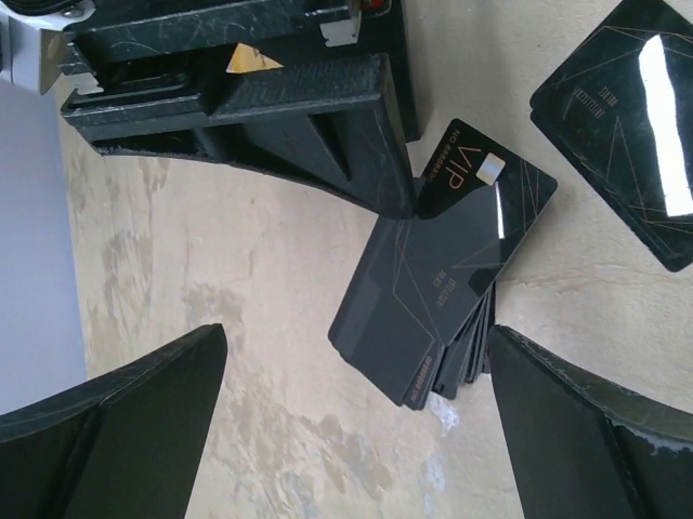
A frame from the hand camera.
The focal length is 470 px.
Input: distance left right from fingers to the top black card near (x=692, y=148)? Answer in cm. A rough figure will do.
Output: 12 cm right
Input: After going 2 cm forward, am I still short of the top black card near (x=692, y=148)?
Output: Yes
